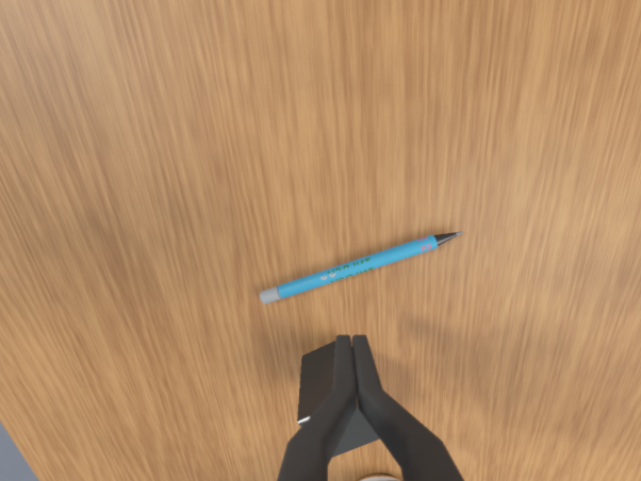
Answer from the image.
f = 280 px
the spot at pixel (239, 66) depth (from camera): 0.128 m
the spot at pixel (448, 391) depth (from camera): 0.197 m
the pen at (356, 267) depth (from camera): 0.155 m
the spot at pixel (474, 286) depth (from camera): 0.168 m
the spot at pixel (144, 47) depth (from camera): 0.125 m
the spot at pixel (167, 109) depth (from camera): 0.134 m
